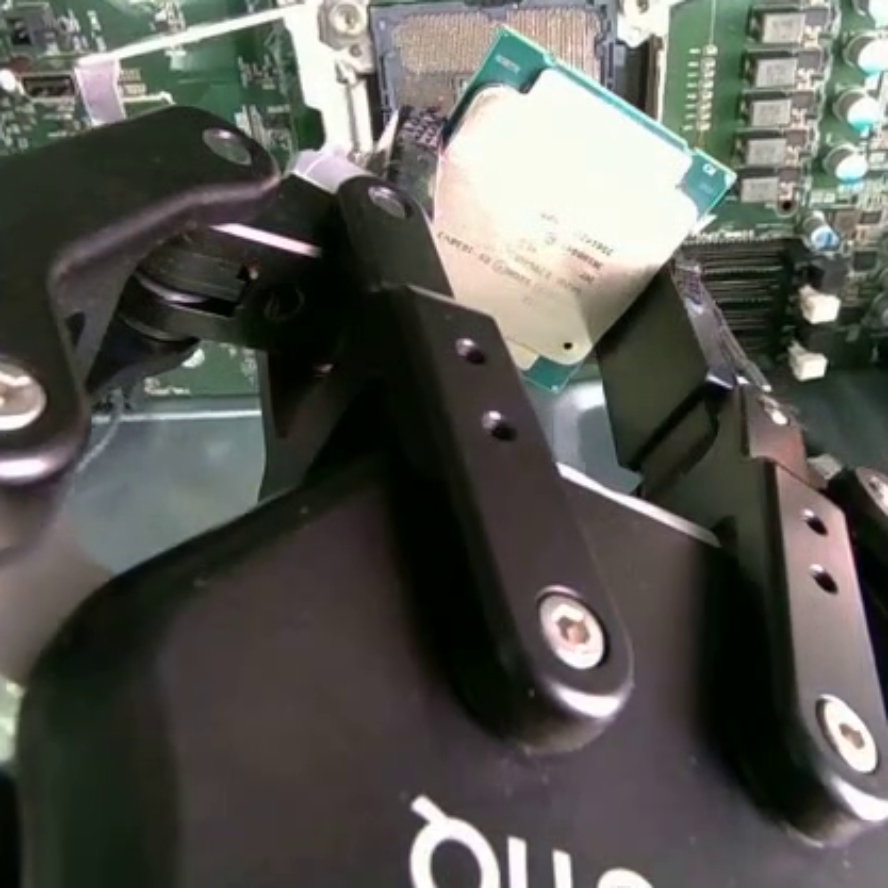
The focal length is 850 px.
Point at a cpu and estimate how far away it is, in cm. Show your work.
Location: (558, 218)
Opposite edges: (439, 149), (644, 284)
Size in the image = sqrt((644 - 439)**2 + (284 - 149)**2) = 245 px
Actual size ~ 4.4 cm
Distance = focal length * actual size / size in the image = 850 * 4.4 / 245 = 15.3 cm
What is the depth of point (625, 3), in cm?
19.8
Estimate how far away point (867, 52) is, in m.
0.20
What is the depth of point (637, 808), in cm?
6.5
